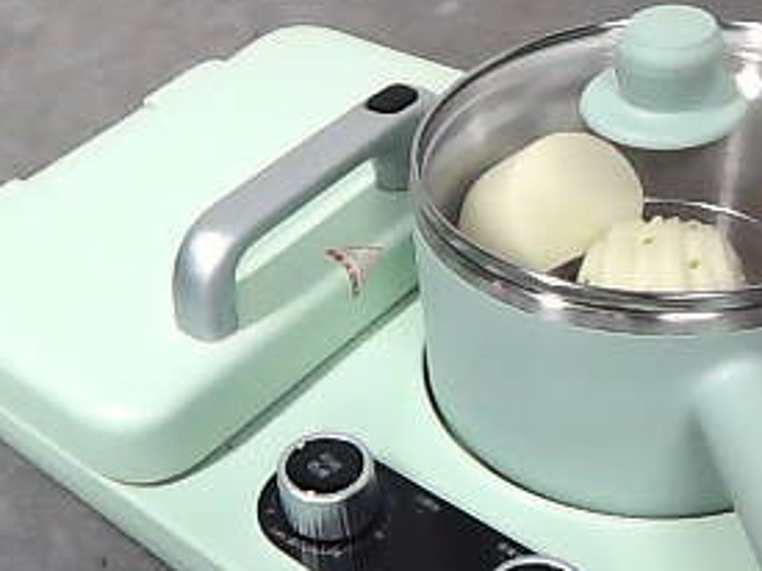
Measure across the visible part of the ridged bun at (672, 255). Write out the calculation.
Physical size: about 4.6 cm
Endpoints: (586, 255), (735, 255)
Apparent size = 735 - 586 = 149 px
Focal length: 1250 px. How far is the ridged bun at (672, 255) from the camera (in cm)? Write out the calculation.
Distance from the camera = focal length * physical size / apparent size = 1250 * 4.6 / 149 = 38.6 cm
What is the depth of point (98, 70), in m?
0.799
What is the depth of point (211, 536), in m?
0.427
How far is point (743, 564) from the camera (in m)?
0.385
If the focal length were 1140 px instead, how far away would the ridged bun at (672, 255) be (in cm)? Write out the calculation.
Distance from the camera = focal length * physical size / apparent size = 1140 * 4.6 / 149 = 35.2 cm
